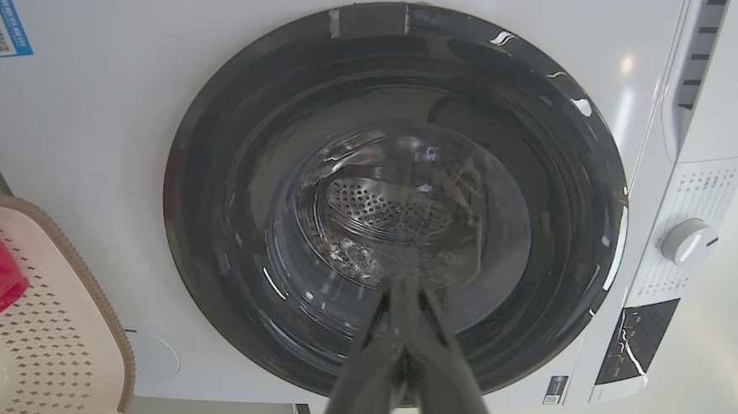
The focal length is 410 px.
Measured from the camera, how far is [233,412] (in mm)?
1043

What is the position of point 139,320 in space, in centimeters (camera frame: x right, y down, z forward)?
(-32.2, 16.1, 59.1)

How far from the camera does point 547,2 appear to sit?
1.073 feet

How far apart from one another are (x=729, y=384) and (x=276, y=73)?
0.910 meters

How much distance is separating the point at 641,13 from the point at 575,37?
5.6cm

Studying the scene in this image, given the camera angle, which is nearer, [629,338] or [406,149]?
[406,149]

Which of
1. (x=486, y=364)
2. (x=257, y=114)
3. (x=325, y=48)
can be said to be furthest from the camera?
(x=486, y=364)

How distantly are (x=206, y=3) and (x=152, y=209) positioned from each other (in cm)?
24.1

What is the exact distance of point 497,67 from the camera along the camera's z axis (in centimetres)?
33.7

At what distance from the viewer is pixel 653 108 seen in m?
0.361

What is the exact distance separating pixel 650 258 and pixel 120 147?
0.610 metres

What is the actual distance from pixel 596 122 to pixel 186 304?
1.760 ft

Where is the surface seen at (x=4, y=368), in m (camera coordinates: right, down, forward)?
(-0.439, 0.195, 0.503)

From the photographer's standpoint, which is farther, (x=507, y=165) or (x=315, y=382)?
(x=315, y=382)

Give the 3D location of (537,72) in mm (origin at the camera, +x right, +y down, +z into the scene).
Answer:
(142, -114, 336)

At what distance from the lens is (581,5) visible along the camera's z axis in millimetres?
325

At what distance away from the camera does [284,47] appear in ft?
1.167

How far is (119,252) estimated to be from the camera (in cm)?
52.8

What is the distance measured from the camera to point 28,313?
48.5cm

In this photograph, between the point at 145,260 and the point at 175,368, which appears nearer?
the point at 145,260

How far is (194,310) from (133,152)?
227 millimetres

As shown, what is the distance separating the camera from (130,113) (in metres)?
0.431

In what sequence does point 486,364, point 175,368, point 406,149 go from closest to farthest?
point 406,149
point 486,364
point 175,368
